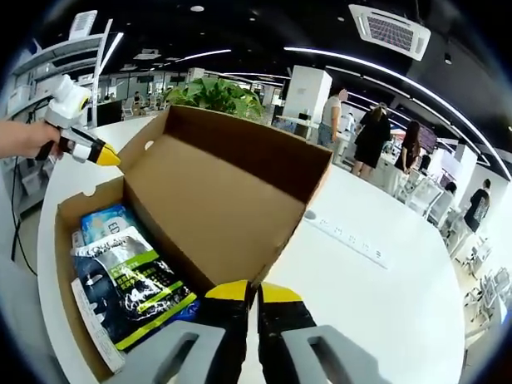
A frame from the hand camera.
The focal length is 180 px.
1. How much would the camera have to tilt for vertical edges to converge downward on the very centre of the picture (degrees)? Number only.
60
